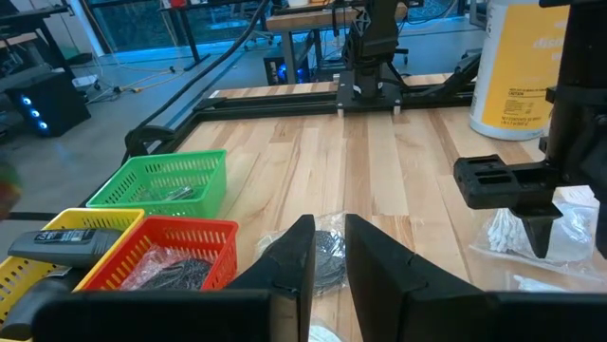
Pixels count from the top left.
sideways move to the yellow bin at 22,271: Left by 30.5 cm
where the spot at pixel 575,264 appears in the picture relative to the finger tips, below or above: Below
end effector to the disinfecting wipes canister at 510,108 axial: 34.4 cm
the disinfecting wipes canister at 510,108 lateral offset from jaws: Right by 28.1 cm
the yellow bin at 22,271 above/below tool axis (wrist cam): Down by 14.7 cm
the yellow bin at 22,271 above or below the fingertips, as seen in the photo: Below
